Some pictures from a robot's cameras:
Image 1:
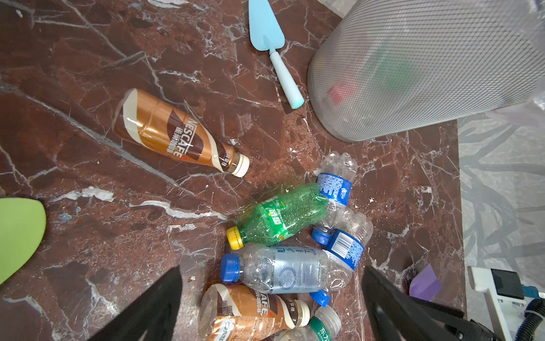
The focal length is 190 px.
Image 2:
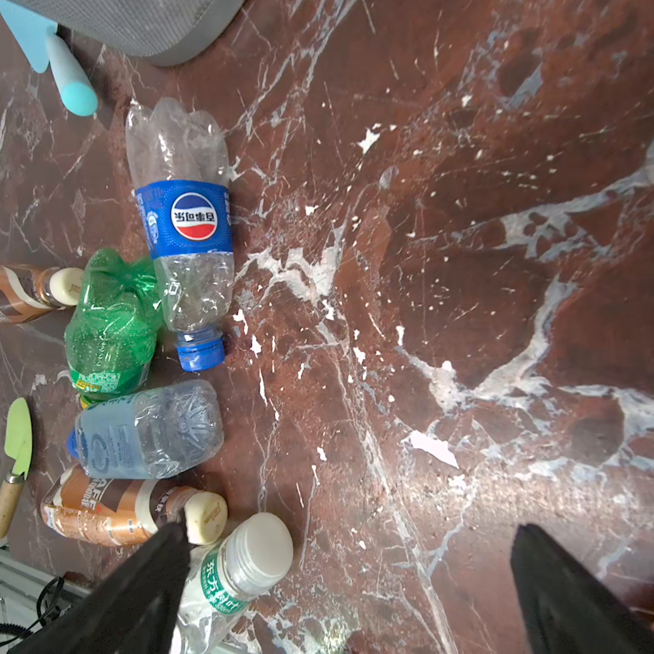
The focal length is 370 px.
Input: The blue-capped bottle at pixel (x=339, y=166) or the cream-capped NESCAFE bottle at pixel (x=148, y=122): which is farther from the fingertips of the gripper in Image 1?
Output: the blue-capped bottle
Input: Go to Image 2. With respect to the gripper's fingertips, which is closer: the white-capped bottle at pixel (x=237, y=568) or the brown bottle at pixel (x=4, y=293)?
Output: the white-capped bottle
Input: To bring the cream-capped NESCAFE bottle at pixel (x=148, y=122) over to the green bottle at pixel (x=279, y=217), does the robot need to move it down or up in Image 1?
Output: down
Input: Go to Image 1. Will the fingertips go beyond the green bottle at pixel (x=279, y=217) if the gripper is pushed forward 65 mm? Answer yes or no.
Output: no
